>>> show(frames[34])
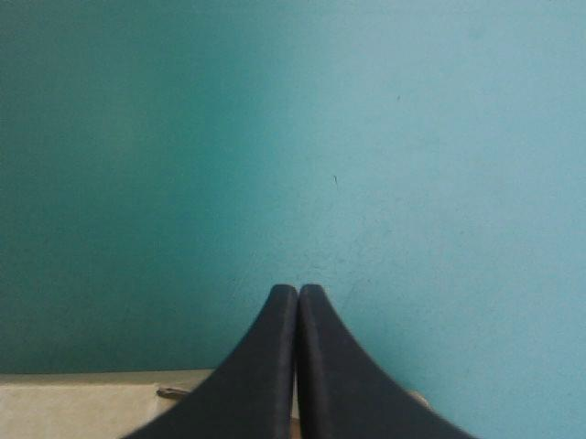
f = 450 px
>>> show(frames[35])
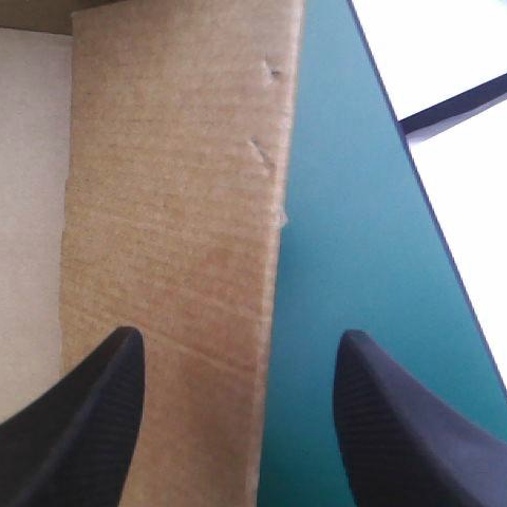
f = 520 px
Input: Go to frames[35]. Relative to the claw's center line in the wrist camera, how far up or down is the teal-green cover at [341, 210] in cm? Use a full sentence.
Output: The gripper's vertical error to the teal-green cover at [341, 210], expressed in its own frame, is 0.8 centimeters up.
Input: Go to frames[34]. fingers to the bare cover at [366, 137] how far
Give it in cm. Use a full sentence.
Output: The gap from the gripper tips to the bare cover at [366, 137] is around 27.8 centimeters.
